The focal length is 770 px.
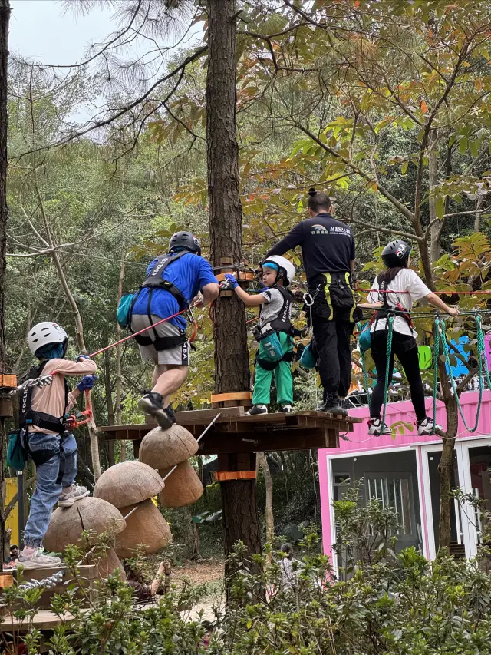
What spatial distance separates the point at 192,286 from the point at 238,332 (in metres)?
0.90

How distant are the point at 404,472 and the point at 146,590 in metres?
9.45

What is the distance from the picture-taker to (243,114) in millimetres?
9469

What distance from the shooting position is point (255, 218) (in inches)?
369

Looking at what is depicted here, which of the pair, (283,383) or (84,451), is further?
(84,451)

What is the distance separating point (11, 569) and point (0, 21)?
3.61 m

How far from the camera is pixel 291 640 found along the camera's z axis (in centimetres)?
382

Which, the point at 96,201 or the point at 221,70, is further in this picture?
the point at 96,201

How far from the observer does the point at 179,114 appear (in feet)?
29.9

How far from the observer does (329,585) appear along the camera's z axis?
4.25 metres

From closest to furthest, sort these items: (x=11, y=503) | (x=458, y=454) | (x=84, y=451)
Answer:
1. (x=458, y=454)
2. (x=11, y=503)
3. (x=84, y=451)

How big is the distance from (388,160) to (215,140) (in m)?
2.31

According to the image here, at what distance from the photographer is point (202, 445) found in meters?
6.94

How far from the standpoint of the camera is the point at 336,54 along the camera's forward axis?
783 cm

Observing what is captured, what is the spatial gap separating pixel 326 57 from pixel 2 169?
4.00 metres

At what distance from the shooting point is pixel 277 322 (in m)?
6.44

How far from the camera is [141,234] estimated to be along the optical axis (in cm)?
2136

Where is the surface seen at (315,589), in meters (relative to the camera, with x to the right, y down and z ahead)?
(0.38, 1.43, 4.25)

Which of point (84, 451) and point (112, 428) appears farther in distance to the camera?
point (84, 451)

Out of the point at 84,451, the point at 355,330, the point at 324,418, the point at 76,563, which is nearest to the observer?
the point at 76,563

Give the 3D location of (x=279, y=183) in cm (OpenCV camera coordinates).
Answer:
(42, -177, 949)

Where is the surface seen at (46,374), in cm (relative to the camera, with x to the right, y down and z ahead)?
(-155, 36, 601)

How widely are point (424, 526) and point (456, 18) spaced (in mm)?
9792
